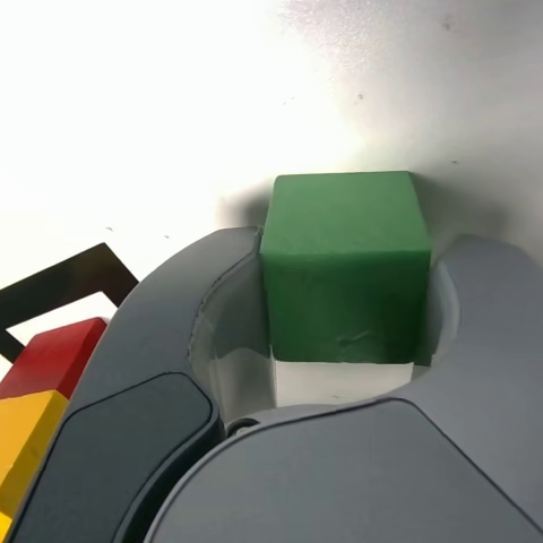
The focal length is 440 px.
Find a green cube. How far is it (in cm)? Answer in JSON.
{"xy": [345, 265], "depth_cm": 10.0}
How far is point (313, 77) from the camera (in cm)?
11.7
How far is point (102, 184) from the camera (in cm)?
14.7
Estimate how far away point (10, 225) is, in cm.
16.3
